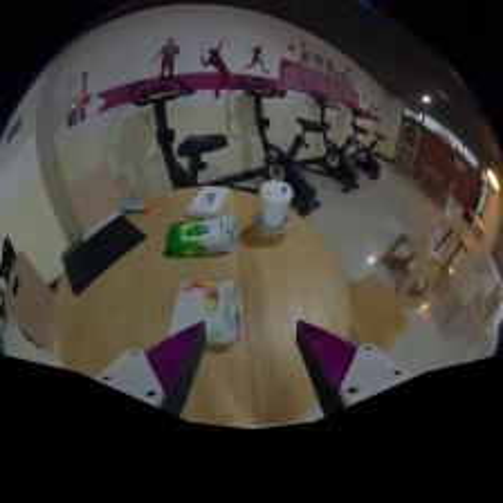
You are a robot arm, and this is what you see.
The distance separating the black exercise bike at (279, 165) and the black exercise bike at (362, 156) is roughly 2.860 m.
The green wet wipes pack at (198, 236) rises 0.046 m from the table.
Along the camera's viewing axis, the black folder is 0.462 m out.
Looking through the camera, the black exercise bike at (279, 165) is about 1.948 m away.
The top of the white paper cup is 0.156 m above the table.
